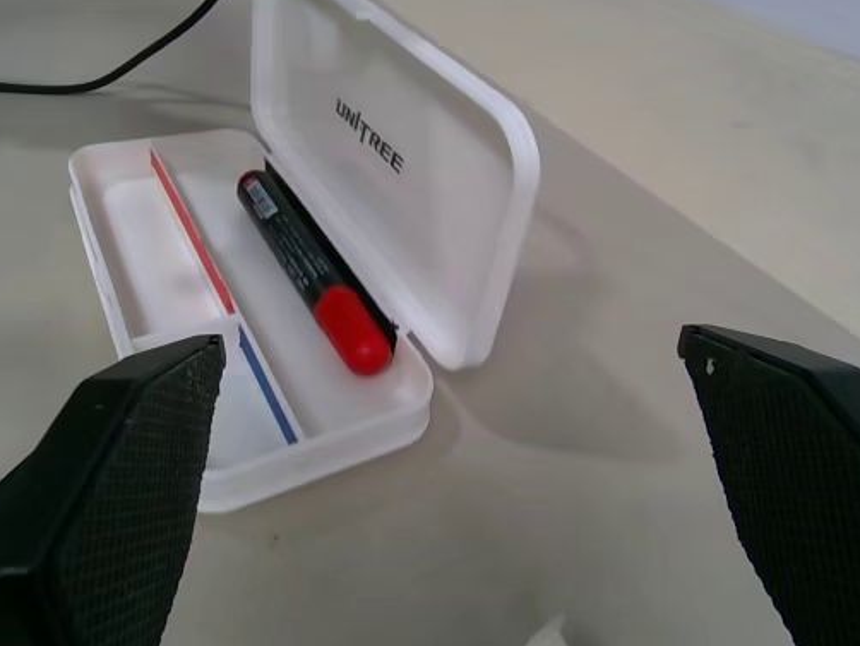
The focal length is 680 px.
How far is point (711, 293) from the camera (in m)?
0.31
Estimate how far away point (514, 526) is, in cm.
18.4
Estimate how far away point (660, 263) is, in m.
0.32
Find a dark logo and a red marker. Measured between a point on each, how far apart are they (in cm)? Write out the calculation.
Dark logo: at (352, 117), depth: about 23.4 cm
Red marker: at (340, 314), depth: about 21.8 cm
Gap across the image: about 6.8 cm
Depth gap = 23.4 - 21.8 = 1.6 cm
Distance = sqrt(gap across the image^2 + depth gap^2) = sqrt(6.8^2 + 1.6^2) = 7.0 cm
